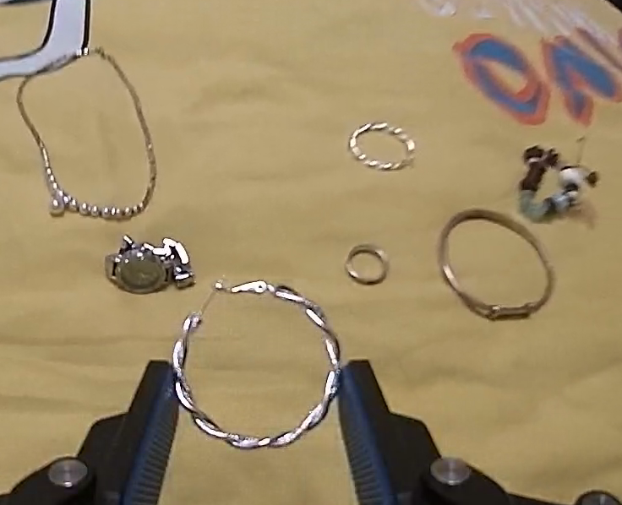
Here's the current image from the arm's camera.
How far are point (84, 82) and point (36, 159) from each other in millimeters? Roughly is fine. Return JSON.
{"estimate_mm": 74}
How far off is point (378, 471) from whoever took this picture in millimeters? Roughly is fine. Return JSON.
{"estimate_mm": 85}
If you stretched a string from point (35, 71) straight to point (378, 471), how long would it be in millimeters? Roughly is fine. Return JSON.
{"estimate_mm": 340}
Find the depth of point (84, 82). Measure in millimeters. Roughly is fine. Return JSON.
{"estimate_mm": 303}
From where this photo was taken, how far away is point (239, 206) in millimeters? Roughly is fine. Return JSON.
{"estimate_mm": 261}
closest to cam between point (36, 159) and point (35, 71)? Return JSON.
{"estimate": "point (36, 159)"}
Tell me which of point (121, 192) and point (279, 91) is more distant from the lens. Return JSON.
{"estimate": "point (279, 91)"}
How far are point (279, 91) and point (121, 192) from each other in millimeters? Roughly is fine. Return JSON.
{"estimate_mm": 125}
